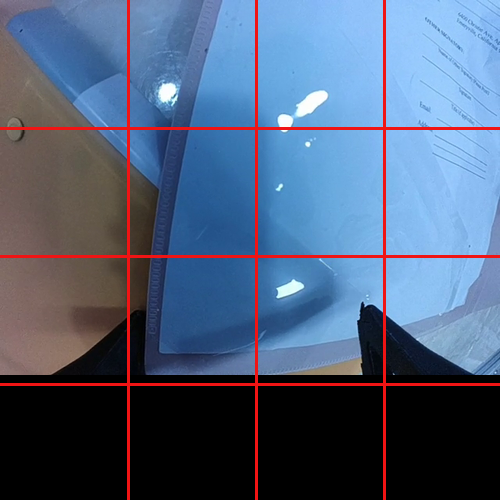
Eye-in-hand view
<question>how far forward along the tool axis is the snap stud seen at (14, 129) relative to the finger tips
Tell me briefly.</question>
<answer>0.2 inches.</answer>
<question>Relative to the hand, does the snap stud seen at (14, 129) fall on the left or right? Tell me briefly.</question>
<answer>Looks like left.</answer>
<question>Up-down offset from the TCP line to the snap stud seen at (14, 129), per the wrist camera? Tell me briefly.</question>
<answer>3.0 inches up relative to the gripper axis.</answer>
